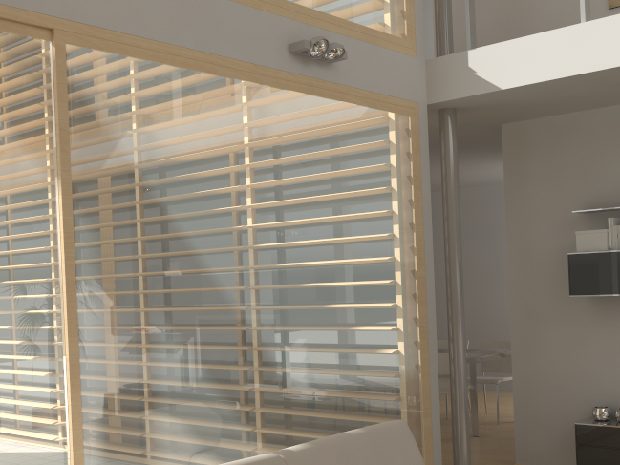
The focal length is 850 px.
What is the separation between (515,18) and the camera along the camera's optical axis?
655cm

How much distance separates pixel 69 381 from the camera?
143 inches

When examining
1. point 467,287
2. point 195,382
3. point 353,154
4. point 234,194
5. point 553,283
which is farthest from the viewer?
point 467,287

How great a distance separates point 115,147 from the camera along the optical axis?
12.8ft

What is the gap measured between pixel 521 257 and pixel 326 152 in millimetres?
2247

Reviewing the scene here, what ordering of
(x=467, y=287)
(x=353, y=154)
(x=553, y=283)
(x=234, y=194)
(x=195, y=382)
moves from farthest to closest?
1. (x=467, y=287)
2. (x=553, y=283)
3. (x=353, y=154)
4. (x=234, y=194)
5. (x=195, y=382)

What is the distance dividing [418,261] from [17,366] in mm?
2846

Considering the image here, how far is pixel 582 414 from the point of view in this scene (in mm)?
6092

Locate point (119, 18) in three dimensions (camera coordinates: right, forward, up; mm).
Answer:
(-857, 3963, 965)

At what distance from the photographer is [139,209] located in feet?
13.0

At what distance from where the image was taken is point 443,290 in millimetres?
11431

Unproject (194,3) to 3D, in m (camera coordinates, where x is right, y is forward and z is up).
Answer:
(-0.57, 4.30, 1.13)

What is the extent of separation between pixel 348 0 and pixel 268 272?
5.92 ft

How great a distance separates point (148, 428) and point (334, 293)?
1462mm

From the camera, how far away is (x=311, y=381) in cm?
473

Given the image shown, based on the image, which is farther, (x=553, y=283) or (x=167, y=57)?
(x=553, y=283)

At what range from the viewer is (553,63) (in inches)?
202

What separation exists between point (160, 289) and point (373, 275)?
1.62 metres

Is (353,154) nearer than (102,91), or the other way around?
(102,91)

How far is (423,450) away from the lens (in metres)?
5.48

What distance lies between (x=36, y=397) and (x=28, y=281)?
1.58 feet

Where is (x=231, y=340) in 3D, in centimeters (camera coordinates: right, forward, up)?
(-40, 431, -55)

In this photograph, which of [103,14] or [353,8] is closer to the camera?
[103,14]
